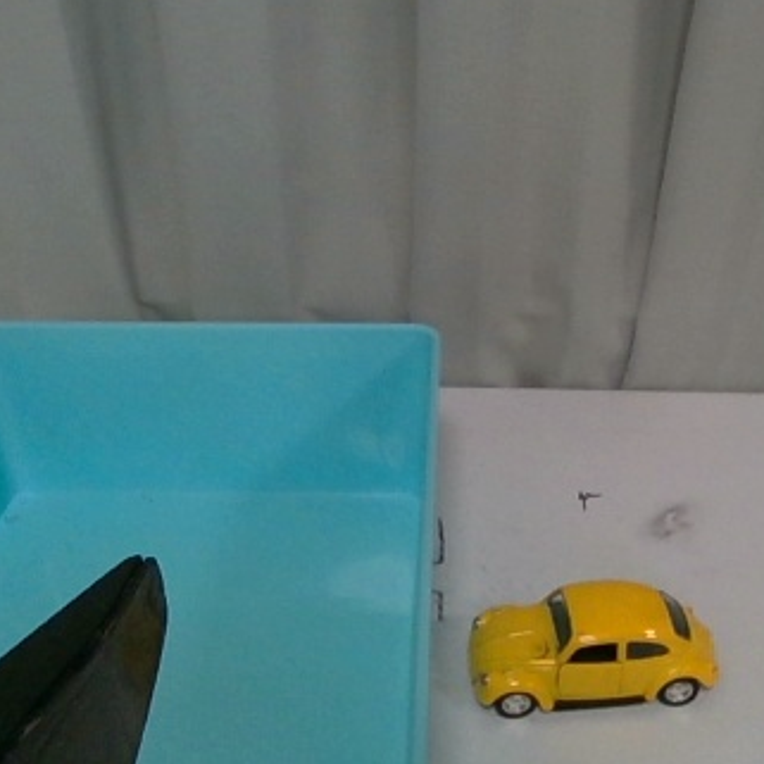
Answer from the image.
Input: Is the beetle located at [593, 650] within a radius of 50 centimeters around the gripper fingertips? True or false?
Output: true
